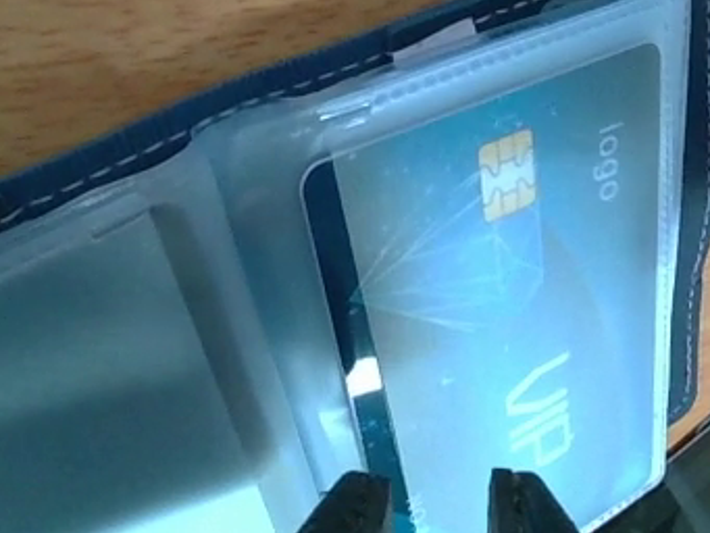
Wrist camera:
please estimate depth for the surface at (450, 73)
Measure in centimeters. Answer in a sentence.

The z-distance from the camera to the surface at (450, 73) is 9.2 centimeters.

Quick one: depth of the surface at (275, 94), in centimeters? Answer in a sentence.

Measured from the camera, the surface at (275, 94) is 8.9 centimeters away.

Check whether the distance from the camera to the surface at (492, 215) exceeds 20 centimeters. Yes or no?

No

